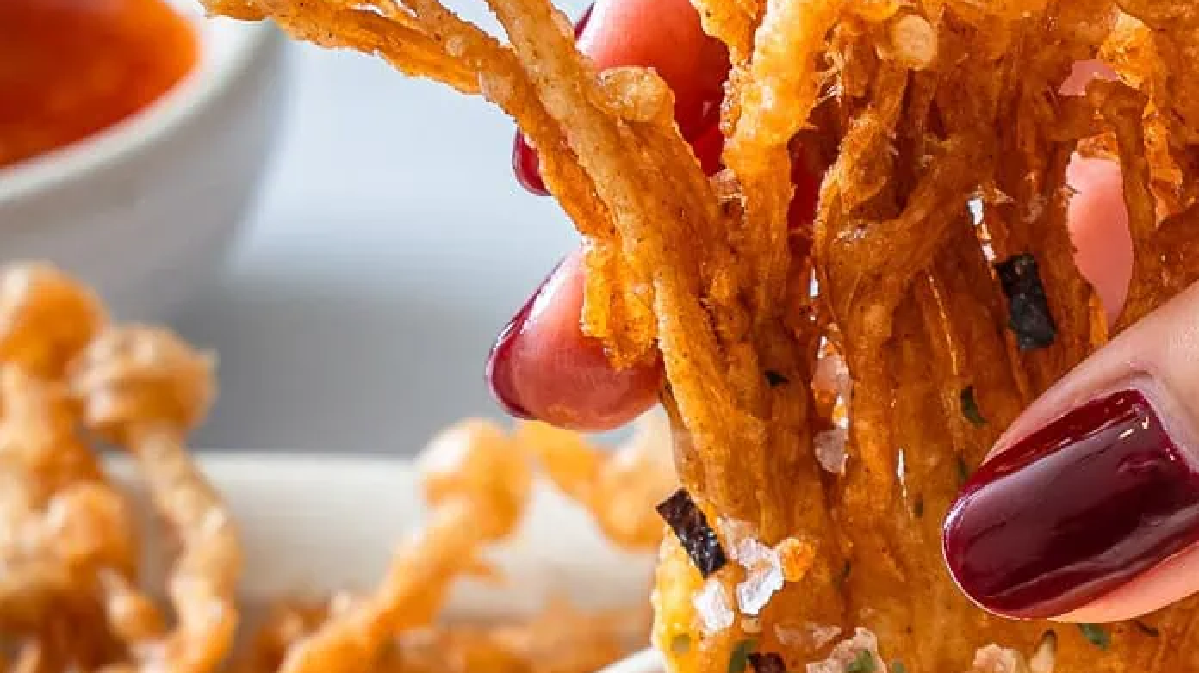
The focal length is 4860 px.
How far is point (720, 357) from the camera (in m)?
0.35
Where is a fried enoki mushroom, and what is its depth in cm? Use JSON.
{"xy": [910, 203], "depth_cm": 34.2}
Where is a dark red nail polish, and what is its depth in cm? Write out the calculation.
Location: (1075, 510)
Edges: (950, 570), (1184, 458)
Apparent span = sqrt((1184 - 950)^2 + (570 - 458)^2) = 259 px
Physical span: about 1.8 cm
Depth = focal length * physical span / apparent span = 4860 * 1.8 / 259 = 33.8 cm
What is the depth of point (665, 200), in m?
0.34
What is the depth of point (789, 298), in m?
0.35
